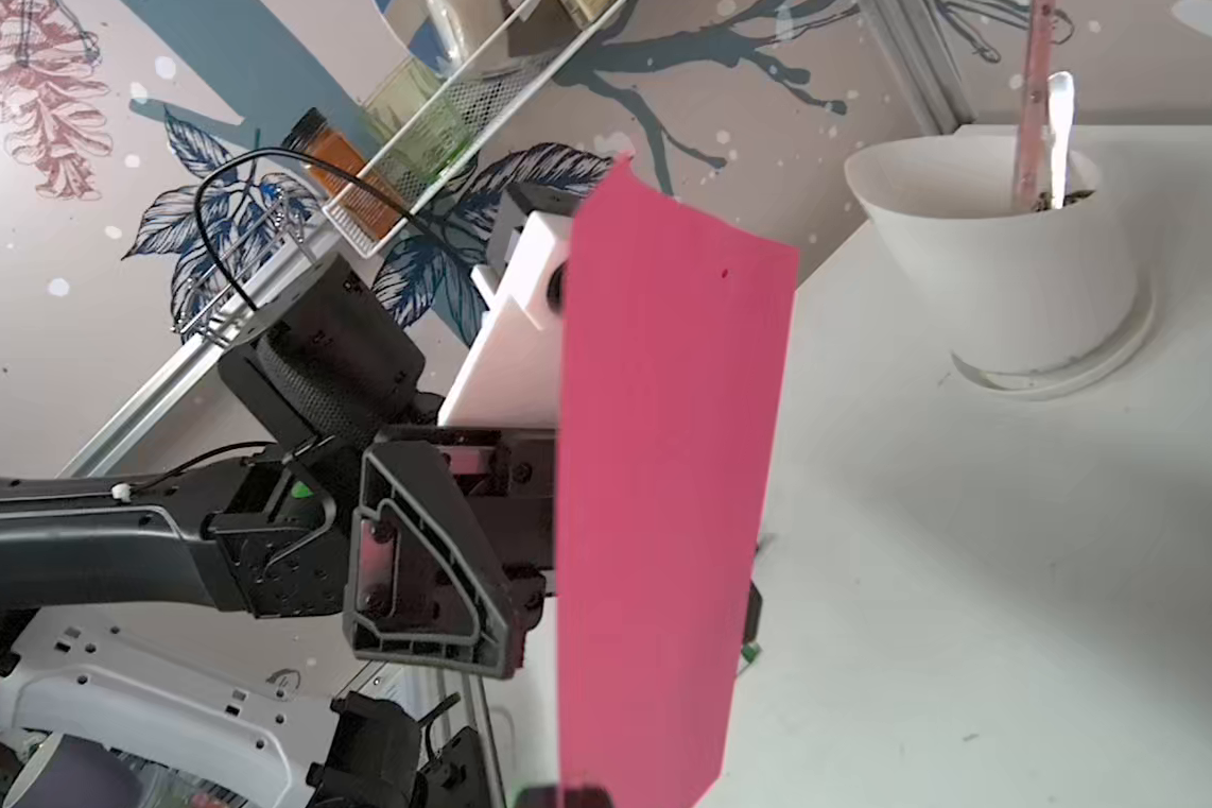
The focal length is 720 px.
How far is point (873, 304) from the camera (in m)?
0.650
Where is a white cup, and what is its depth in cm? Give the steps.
Position in the image: (1032, 286)
Opposite edges: (946, 136), (1092, 380)
Apparent span = sqrt((1092 - 946)**2 + (380 - 136)**2) = 284 px
Physical span ~ 17.2 cm
Distance = focal length * physical span / apparent span = 720 * 17.2 / 284 = 43.6 cm
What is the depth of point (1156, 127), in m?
0.549
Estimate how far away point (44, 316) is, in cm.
66.5
